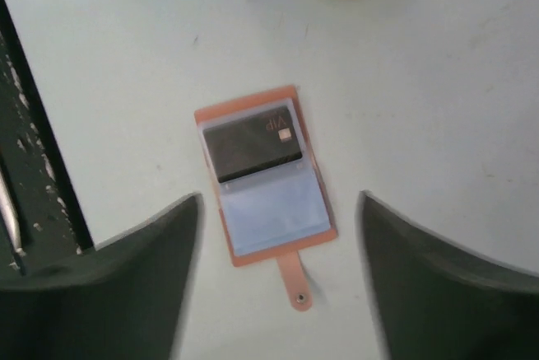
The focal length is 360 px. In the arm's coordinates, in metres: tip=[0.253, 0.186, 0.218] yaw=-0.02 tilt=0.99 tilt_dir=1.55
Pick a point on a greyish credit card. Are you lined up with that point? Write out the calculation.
Greyish credit card: at (252, 143)
Where the gripper would land, going straight down: (279, 198)
Offset right in the image: about -0.026 m
Offset up in the image: about 0.053 m
Image right, in the arm's axes = (cos(yaw), sin(yaw)) = (cos(-0.02), sin(-0.02)) = (1.000, -0.020)
Image up, in the arm's axes = (-sin(yaw), cos(yaw)) = (0.020, 1.000)
Move = offset right * image right + offset up * image up = -0.026 * (1.000, -0.020) + 0.053 * (0.020, 1.000) = (-0.025, 0.054) m
New position = tip + move = (0.253, 0.186) + (-0.025, 0.054) = (0.228, 0.240) m
Length of the move = sqrt((-0.025)^2 + 0.054^2) = 0.060 m
Lined up (within 0.02 m)? 0.060 >= 0.02, so no
